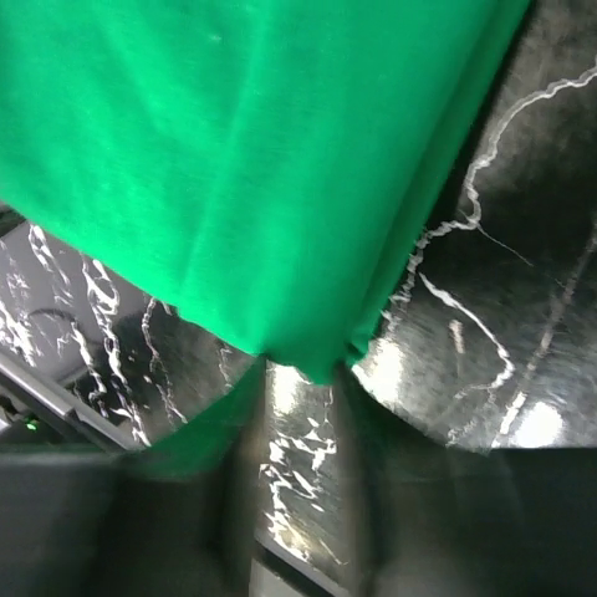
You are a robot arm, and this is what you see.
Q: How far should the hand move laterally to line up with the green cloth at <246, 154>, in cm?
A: Left 1.3 cm
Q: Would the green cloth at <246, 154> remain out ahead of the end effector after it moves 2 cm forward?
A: Yes
